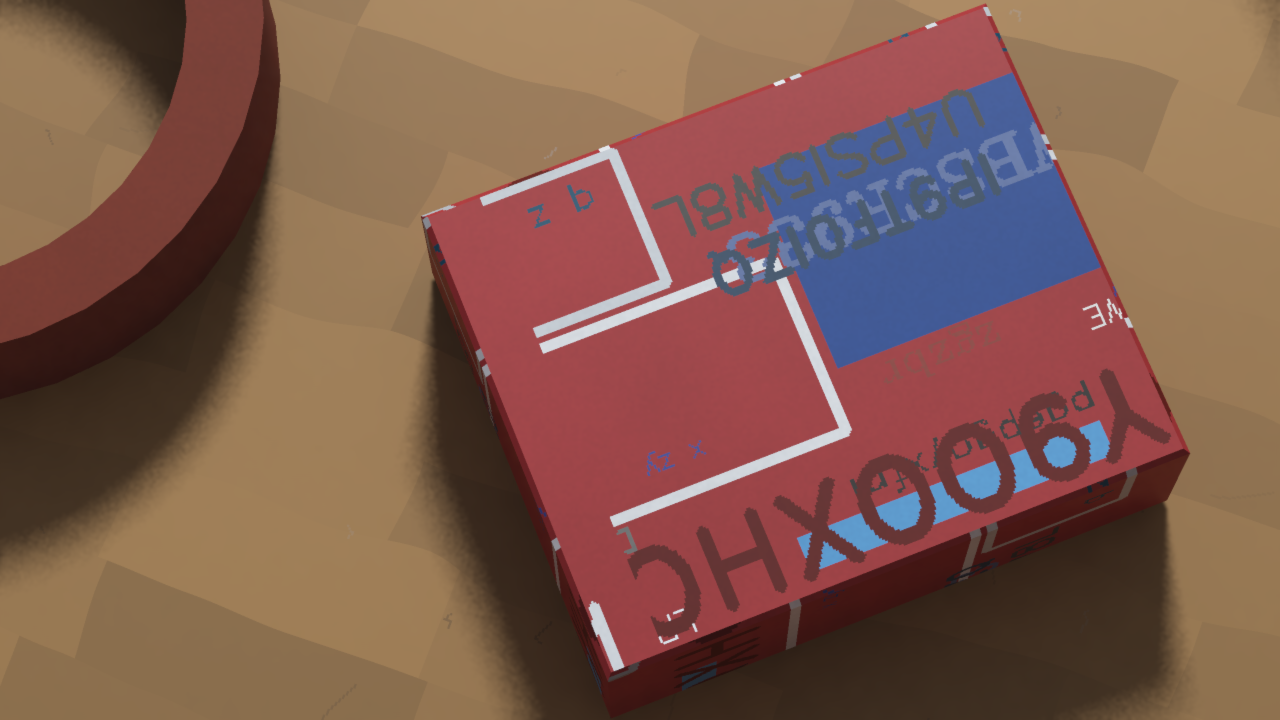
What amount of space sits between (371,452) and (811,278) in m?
0.070

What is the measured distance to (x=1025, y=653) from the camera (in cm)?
53.9

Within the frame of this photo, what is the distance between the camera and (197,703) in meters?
0.538

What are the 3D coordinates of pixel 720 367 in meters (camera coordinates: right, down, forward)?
(0.011, 0.001, 0.523)

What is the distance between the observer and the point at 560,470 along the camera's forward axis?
519 mm

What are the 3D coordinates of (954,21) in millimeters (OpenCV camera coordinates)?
(44, -47, 537)

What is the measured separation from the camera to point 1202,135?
56.1 cm

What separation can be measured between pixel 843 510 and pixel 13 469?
4.77 inches

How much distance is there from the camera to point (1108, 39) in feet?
1.855

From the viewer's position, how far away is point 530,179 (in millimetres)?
531

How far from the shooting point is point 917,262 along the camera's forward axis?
52.7 centimetres

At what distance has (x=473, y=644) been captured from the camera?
540 mm

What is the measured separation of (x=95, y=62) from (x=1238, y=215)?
169mm

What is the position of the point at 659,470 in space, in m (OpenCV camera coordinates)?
(0.003, 0.015, 0.519)

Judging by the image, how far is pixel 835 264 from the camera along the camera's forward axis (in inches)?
20.76

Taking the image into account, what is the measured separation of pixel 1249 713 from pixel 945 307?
72 mm

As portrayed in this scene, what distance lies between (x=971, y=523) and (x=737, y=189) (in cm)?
5.7

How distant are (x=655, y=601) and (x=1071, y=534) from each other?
0.214 ft

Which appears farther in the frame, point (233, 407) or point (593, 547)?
point (233, 407)
